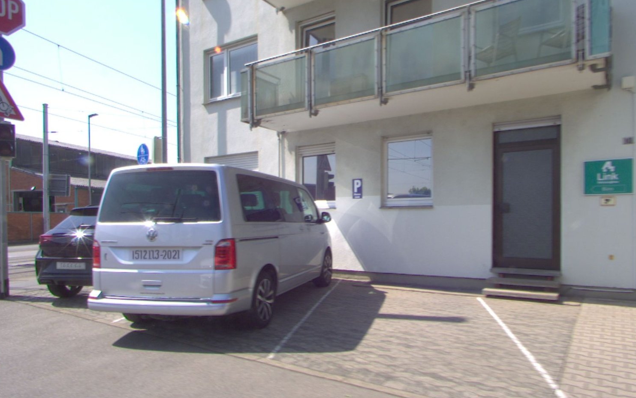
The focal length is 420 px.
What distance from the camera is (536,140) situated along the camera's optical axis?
23.0 feet

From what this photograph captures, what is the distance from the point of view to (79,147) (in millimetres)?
43550

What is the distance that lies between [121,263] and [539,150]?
6.48 metres

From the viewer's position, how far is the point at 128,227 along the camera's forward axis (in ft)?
15.6

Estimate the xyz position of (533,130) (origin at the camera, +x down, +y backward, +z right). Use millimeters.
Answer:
(-1116, -6951, 3646)

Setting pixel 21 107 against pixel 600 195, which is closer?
pixel 600 195

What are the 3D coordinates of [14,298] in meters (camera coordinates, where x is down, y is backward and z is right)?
(1.56, -7.13, -4.92)

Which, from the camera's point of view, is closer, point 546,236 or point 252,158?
point 546,236

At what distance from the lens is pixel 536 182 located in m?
6.98

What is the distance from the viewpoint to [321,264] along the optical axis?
7.71 meters

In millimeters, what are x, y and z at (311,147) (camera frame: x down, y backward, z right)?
(-1111, -9677, -122)

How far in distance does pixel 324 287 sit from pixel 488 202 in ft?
10.9

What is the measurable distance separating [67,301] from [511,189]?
749cm

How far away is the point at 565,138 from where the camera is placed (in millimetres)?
6606

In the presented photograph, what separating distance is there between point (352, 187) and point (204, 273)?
4.95 metres

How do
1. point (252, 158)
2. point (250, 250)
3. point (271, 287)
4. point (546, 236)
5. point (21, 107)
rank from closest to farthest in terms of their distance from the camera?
point (250, 250)
point (271, 287)
point (546, 236)
point (21, 107)
point (252, 158)

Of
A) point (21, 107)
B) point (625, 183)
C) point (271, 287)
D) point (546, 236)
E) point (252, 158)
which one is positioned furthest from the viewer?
point (252, 158)

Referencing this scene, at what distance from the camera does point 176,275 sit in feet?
14.8

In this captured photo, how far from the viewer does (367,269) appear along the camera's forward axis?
339 inches

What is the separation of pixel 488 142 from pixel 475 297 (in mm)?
2632

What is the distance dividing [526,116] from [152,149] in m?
9.40

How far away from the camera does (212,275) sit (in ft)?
14.7
